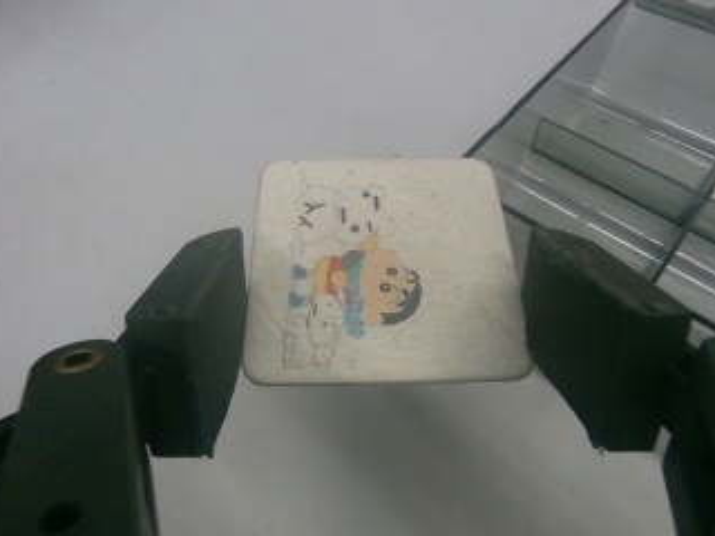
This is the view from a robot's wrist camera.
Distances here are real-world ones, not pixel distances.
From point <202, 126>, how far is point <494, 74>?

0.138 m

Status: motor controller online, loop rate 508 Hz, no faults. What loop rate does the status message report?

508 Hz

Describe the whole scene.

Two dark gripper fingers are on either side of an off-white square with rounded corners, which has a faded drawing of a dark-haired cartoon child and white figures, turned sideways. A transparent container is partly visible at the upper right. The background is a plain, pale grey-white surface.

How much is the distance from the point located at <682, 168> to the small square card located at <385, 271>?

0.163 m

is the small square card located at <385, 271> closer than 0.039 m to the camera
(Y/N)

N

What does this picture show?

A dark two-fingered gripper is around a pale square piece with cartoon characters printed on it, above a plain whitish surface.

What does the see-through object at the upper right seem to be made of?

It seems to be made of clear plastic.

